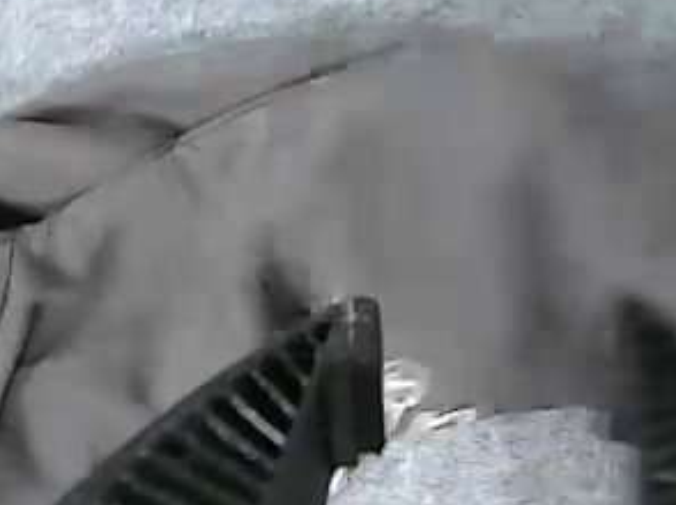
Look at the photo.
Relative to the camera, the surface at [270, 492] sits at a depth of 9.8 cm.
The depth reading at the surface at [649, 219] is 24.9 cm.
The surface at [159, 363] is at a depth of 26.6 cm.
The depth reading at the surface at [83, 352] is 27.0 cm.
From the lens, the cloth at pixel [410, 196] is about 25.8 cm away.
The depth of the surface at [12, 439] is 27.5 cm.
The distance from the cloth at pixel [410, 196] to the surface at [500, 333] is 4.1 cm.
